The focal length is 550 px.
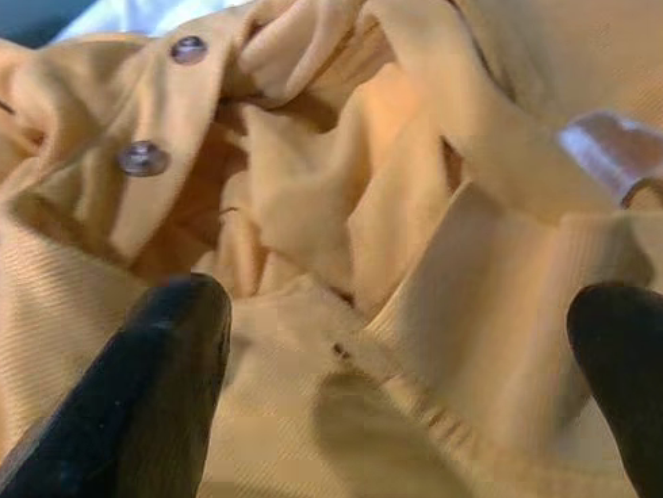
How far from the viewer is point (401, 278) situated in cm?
12.3

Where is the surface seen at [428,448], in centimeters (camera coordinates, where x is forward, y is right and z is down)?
(11.2, 2.0, 4.2)

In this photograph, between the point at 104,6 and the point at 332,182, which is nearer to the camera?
the point at 332,182

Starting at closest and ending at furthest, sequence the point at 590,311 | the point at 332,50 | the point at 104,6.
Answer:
the point at 590,311 → the point at 332,50 → the point at 104,6

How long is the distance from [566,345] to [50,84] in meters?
0.157

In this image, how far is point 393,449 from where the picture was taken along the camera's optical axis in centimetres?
11.3

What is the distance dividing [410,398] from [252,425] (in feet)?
0.109

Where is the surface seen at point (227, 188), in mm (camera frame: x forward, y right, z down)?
(156, -29, -17)

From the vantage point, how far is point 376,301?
0.126m

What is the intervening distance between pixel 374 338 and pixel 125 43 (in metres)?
0.134

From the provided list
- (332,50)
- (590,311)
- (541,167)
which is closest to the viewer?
(590,311)

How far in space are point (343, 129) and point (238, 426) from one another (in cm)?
8.4

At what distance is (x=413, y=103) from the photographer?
139mm

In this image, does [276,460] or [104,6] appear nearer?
[276,460]

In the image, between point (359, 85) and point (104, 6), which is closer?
point (359, 85)

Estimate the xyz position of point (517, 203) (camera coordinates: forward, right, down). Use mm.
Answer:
(125, 43, -10)

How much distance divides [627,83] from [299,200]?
93mm

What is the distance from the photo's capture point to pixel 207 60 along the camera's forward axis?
0.553 ft

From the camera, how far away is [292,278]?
135mm

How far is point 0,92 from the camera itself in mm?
188

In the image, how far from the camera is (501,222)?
124 millimetres

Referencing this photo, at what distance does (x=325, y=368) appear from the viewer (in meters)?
0.117

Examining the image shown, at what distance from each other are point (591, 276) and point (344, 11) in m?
0.097
